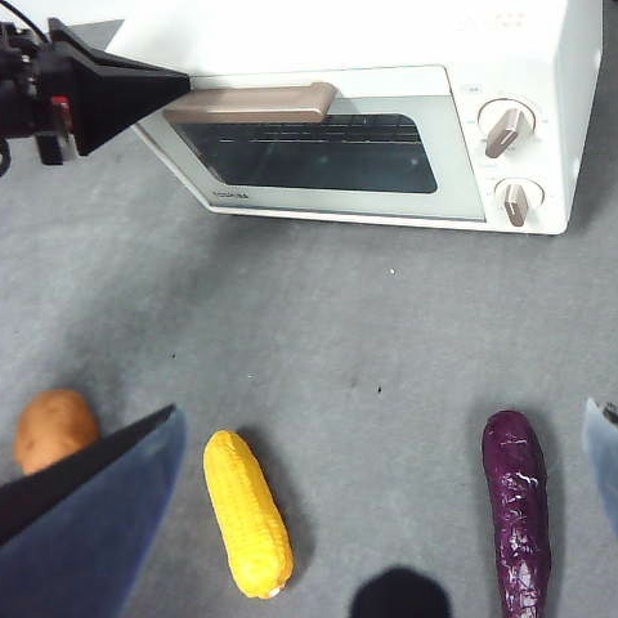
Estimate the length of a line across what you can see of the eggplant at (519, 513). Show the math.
Actual size: about 3.5 cm
Opposite edges: (493, 517), (547, 510)
Apparent size = sqrt((547 - 493)^2 + (517 - 510)^2) = 54 px
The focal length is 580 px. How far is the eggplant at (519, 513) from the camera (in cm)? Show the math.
Distance = focal length * actual size / apparent size = 580 * 3.5 / 54 = 37.6 cm
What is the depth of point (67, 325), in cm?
61.8
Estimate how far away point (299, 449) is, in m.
0.473
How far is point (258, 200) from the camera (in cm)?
56.3
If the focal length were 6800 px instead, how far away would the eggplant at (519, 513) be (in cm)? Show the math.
Distance = focal length * actual size / apparent size = 6800 * 3.5 / 54 = 440.7 cm
